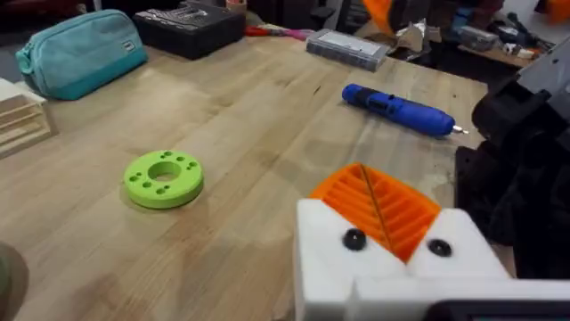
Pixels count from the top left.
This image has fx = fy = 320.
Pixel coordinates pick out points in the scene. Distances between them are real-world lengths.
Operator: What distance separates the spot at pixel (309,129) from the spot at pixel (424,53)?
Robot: 125.1 cm.
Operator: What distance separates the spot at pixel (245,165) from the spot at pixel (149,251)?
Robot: 17.1 cm.
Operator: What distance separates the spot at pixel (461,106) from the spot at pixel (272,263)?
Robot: 58.5 cm.
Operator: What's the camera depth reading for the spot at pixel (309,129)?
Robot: 54.5 cm.
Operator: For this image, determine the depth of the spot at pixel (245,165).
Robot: 44.8 cm.
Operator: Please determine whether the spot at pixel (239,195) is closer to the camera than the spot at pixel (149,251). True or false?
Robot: False.
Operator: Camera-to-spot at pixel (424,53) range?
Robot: 152.7 cm.
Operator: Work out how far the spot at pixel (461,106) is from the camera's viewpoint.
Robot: 69.7 cm.
